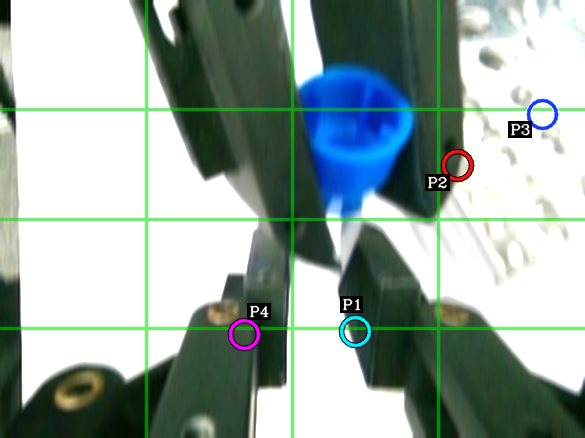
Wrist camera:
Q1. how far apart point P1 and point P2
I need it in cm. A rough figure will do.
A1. 4 centimetres

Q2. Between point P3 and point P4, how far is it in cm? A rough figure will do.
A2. 16 centimetres

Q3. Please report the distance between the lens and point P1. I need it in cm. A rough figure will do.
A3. 9 centimetres

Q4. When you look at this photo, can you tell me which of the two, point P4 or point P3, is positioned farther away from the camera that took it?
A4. point P3

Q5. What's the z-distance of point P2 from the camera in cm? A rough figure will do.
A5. 6 centimetres

